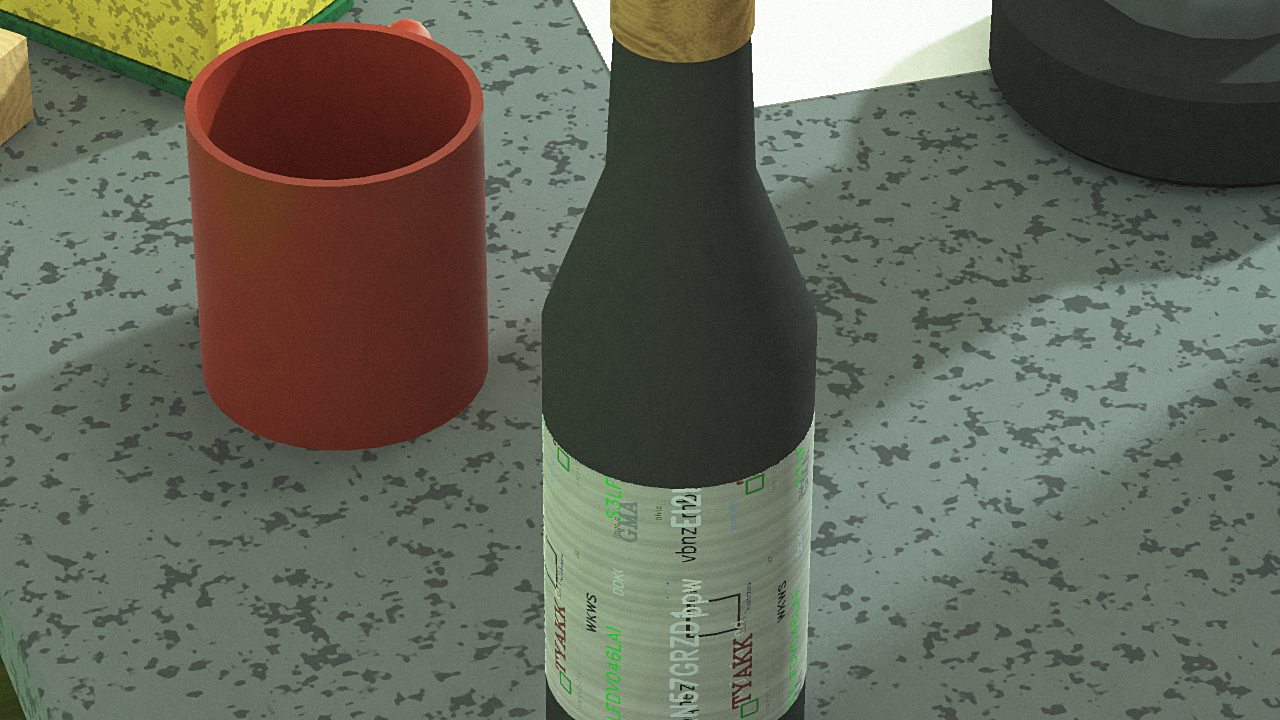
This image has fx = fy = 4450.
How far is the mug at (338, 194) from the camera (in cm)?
116.7
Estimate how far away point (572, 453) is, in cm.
96.3
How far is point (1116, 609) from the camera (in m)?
1.102
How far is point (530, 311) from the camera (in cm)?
120.2
